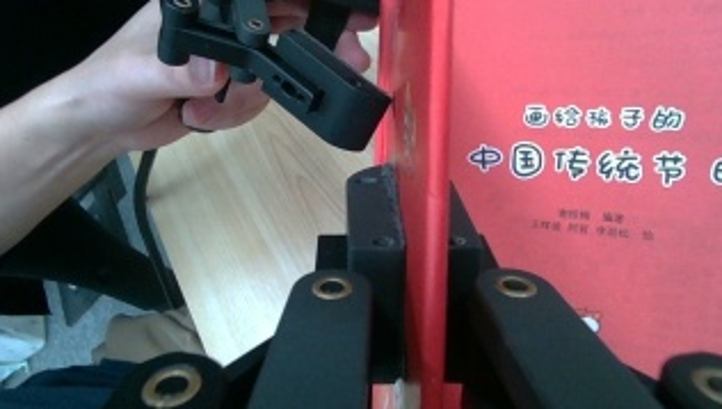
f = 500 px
the red book at x=647, y=133 compared to pixel x=113, y=309, nearer: the red book at x=647, y=133
est. distance the red book at x=647, y=133 to pixel x=113, y=309: 144.1 centimetres
measured distance pixel x=597, y=156 to pixel x=371, y=115: 9.6 centimetres
